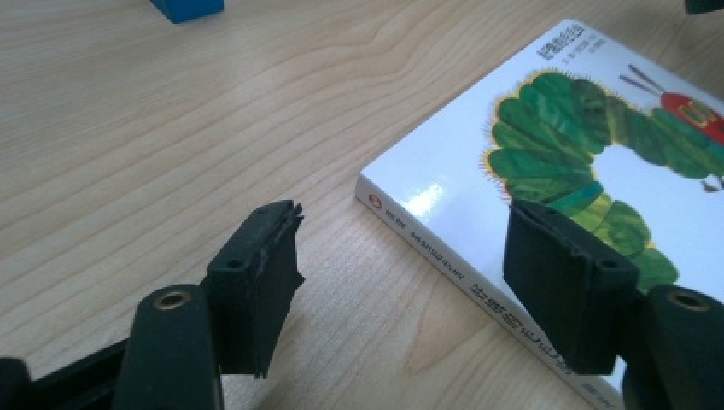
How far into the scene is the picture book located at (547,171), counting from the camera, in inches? Approximately 5.6 inches.
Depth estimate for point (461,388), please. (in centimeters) 11.2 centimeters or so.
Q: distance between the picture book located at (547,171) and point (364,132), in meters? Looks like 0.075 meters.
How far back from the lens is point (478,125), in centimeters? Point (478,125) sits about 15.1 centimeters away.
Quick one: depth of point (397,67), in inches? 7.4 inches.
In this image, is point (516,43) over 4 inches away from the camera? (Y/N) Y
